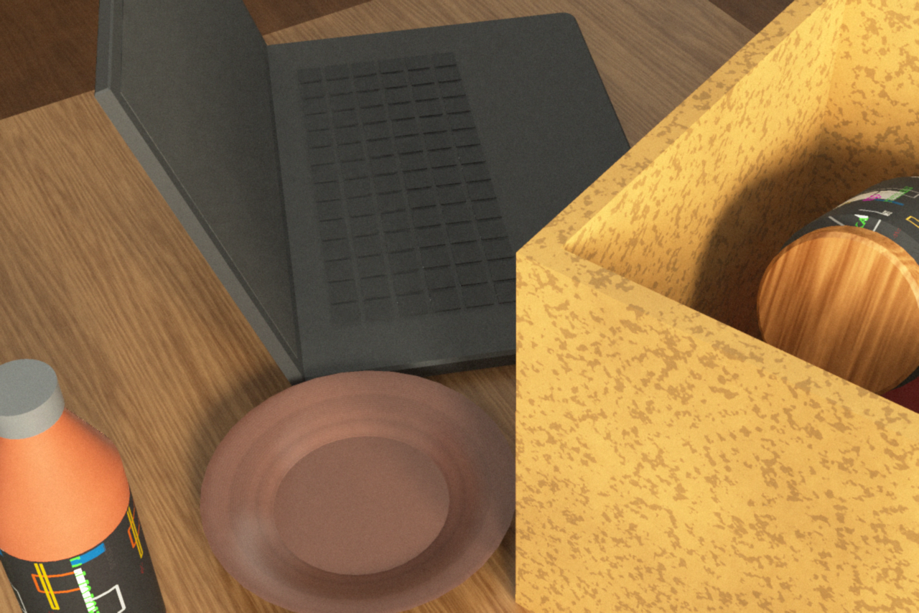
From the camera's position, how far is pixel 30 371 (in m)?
0.532

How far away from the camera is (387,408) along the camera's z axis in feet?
2.413

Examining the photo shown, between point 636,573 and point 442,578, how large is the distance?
0.360ft

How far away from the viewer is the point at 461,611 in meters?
0.654

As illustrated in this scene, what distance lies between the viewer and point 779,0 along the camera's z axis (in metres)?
2.626

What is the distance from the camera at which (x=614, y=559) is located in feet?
1.911

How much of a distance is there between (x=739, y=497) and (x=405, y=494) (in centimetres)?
23.5

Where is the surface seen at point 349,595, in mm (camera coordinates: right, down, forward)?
(-52, 135, 648)

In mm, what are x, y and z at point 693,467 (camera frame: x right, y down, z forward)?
(87, 60, 514)

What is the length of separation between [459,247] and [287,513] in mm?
211

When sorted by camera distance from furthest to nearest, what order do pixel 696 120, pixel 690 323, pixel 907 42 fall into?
1. pixel 907 42
2. pixel 696 120
3. pixel 690 323

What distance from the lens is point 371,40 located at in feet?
3.273

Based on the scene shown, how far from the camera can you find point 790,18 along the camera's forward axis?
0.618 meters

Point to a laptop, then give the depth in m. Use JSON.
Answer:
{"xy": [360, 171], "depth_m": 0.884}

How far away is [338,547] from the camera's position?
26.71 inches

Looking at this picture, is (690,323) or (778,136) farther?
(778,136)

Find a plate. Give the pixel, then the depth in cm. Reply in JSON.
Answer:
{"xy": [358, 494], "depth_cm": 70.3}

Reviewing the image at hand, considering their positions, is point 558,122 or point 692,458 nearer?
point 692,458

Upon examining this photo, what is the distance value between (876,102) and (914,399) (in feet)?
0.475
